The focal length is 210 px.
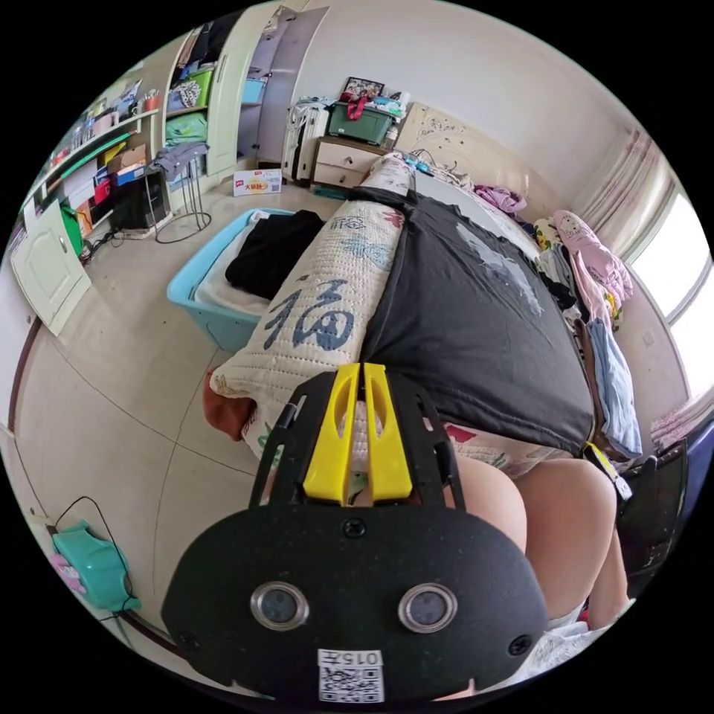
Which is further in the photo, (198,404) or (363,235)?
(198,404)

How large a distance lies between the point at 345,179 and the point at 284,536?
6.818 feet

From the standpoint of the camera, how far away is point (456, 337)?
22.8 centimetres

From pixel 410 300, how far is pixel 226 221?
151.6cm

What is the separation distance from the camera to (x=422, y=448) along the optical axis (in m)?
0.073

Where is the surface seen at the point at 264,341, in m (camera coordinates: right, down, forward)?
(-0.097, -0.022, 0.198)

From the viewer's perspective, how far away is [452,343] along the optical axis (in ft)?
0.724

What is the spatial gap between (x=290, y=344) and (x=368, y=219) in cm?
33.3

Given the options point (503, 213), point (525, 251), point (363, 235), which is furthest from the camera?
point (503, 213)

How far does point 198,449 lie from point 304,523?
2.297 feet

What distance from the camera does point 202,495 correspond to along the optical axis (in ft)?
1.451

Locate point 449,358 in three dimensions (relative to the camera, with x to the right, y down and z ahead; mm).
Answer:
(95, -6, 210)

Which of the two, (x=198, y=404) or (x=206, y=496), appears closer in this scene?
(x=206, y=496)

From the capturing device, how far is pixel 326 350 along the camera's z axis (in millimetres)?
187

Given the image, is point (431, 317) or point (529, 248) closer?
point (431, 317)

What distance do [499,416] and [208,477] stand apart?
2.403 ft

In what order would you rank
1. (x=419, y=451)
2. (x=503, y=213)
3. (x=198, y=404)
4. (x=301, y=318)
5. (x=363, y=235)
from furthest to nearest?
1. (x=503, y=213)
2. (x=198, y=404)
3. (x=363, y=235)
4. (x=301, y=318)
5. (x=419, y=451)

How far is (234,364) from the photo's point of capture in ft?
0.685

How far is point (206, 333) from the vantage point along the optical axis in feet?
1.816

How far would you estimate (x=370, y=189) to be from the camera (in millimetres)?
527

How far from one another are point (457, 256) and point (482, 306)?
13.3cm

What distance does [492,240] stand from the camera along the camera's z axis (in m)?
0.555

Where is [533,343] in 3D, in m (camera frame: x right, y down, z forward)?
(0.305, -0.037, 0.292)
